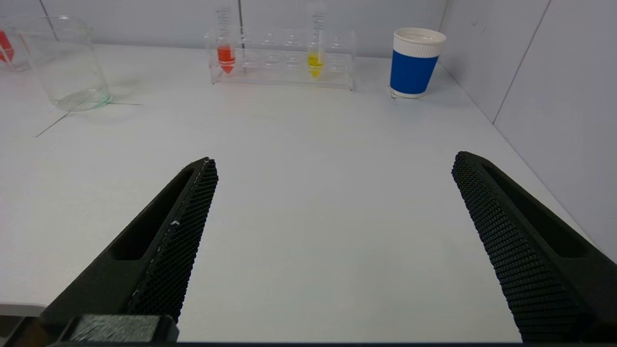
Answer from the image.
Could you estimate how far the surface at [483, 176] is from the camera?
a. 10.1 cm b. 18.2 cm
a
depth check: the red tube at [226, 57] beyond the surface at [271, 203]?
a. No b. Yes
b
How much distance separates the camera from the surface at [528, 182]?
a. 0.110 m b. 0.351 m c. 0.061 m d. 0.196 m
b
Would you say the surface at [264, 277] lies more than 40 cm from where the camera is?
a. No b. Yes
a
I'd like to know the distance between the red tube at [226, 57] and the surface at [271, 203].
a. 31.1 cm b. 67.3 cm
a
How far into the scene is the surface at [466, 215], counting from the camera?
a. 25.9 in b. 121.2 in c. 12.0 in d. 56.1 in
c
